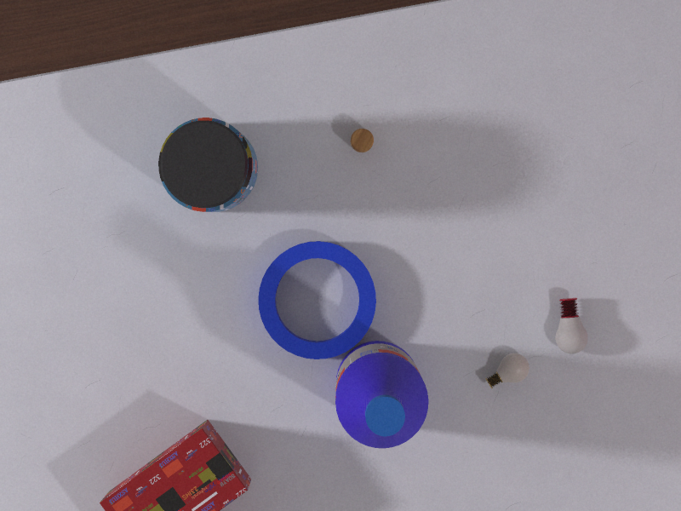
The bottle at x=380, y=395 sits 1.48 m from the camera.
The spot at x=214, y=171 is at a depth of 1.63 m.
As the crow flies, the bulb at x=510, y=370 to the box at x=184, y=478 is 0.31 m.
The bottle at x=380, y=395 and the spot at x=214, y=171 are 0.27 m apart.
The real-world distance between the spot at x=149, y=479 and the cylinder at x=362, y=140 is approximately 0.35 m.
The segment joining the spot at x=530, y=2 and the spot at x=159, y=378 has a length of 0.48 m.
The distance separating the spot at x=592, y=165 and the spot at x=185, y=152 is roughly 0.38 m.
